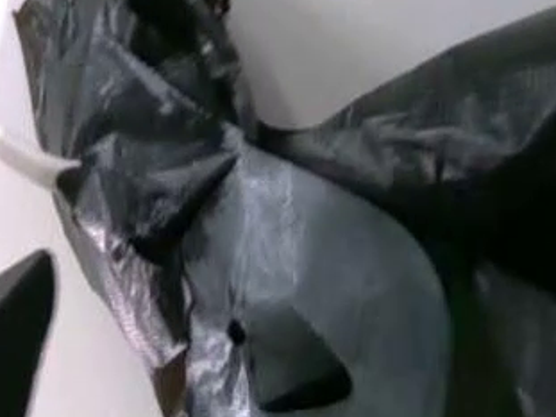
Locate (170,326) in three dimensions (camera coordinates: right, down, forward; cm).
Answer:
(-2.4, 2.0, 12.5)

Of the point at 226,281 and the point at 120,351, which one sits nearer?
the point at 226,281

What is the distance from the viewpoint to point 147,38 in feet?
0.43

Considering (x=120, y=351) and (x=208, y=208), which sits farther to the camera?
(x=120, y=351)

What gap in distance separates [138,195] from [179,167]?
1.0 centimetres

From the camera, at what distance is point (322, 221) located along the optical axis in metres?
0.12

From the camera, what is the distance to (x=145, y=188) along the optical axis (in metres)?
0.12

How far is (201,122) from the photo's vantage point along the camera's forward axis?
127 millimetres

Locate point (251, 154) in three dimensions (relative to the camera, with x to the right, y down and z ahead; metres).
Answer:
(-0.006, -0.009, 0.126)

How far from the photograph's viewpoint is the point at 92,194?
12.8cm

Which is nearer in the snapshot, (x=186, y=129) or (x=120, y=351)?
(x=186, y=129)

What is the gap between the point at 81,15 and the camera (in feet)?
0.45

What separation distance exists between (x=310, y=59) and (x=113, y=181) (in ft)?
0.20

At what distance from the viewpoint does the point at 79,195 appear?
0.13 m

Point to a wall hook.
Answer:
(33, 156)

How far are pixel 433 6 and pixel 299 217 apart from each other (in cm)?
5.7

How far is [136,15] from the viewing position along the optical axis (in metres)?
0.13
